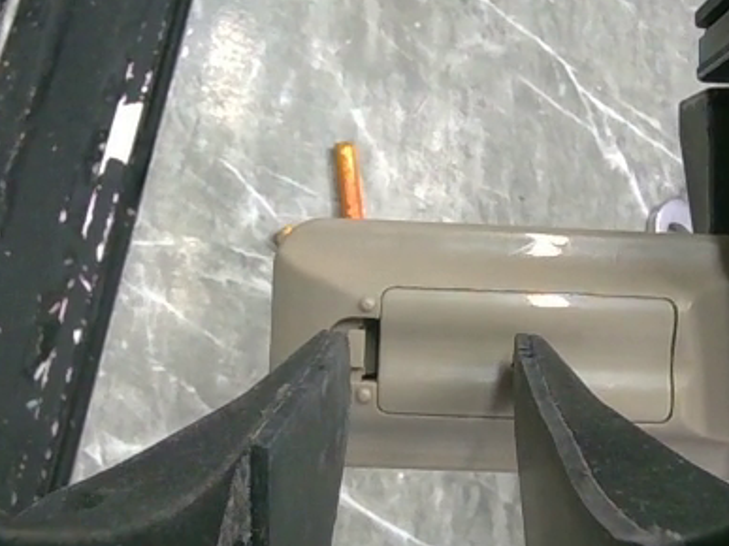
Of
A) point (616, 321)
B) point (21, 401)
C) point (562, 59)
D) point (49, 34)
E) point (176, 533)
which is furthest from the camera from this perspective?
point (562, 59)

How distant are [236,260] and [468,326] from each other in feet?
0.842

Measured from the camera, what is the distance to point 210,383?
0.380 meters

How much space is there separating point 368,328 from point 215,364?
0.786 ft

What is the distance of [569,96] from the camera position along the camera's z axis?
0.486m

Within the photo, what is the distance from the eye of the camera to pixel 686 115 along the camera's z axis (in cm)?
18.5

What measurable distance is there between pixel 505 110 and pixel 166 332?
0.226 m

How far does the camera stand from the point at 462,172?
1.470 feet

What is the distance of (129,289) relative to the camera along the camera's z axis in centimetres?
37.4

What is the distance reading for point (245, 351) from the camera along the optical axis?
388 mm

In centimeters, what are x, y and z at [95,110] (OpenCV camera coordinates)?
(-12.0, -7.4, 38.1)

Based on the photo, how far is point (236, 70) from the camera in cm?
41.0

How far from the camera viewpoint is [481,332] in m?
0.150

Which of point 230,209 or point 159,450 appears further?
point 230,209

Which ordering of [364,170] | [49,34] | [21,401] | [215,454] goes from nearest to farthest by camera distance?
[215,454], [21,401], [49,34], [364,170]

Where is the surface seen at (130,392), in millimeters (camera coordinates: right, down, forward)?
(-99, 51, 367)

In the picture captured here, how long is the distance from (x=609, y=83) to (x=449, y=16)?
115mm

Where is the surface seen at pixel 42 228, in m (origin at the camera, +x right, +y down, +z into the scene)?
(-0.136, -0.019, 0.364)

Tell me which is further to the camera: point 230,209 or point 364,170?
point 364,170

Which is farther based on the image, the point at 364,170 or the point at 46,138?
the point at 364,170

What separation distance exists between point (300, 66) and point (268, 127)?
3.8 cm

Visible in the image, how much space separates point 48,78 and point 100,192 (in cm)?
5.6

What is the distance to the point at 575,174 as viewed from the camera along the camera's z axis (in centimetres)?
47.7
